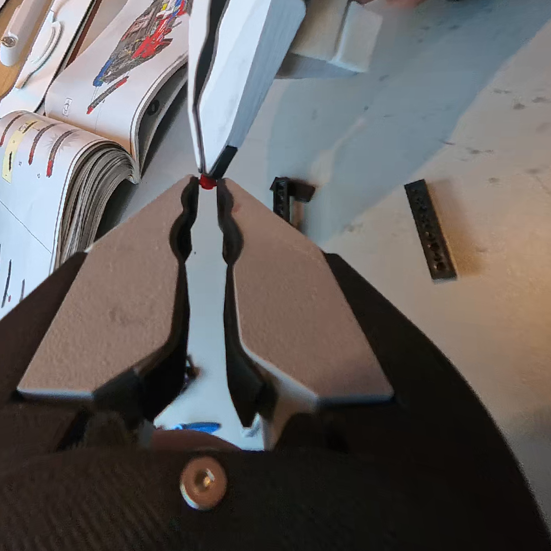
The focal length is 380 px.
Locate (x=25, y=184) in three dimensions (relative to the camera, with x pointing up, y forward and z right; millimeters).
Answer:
(72, 264, -198)

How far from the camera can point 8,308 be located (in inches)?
11.36

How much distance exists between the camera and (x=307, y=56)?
122 millimetres

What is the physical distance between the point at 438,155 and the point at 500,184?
1.00 inches

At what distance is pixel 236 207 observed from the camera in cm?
11.0

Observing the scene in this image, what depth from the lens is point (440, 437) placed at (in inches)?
2.70

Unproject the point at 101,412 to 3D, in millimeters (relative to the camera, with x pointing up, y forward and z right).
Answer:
(-22, 63, -29)

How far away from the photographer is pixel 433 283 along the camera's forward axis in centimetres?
15.9

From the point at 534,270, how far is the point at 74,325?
5.68 inches

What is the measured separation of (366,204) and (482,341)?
67 millimetres

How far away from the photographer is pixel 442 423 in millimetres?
70

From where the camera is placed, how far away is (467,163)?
162 mm

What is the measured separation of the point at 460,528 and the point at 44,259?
0.274m

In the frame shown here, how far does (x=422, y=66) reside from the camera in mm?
180

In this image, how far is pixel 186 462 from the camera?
0.055 meters

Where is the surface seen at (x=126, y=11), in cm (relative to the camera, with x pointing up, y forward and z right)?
(28.6, 35.0, -15.9)
